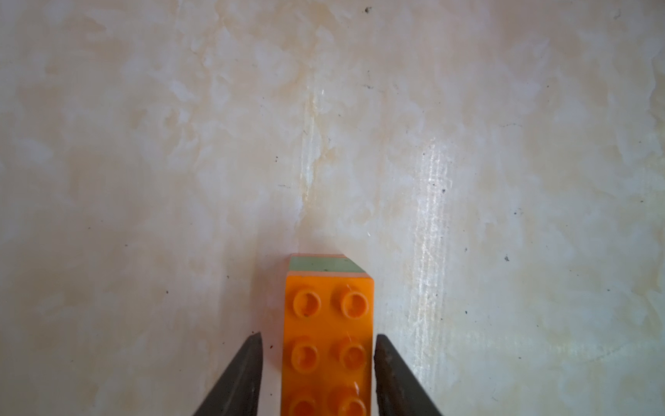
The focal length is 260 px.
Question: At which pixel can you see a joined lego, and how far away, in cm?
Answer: (327, 353), 9.0 centimeters

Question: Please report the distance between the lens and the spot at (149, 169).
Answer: 14.0 centimeters

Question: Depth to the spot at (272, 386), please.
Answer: 14.5 centimeters

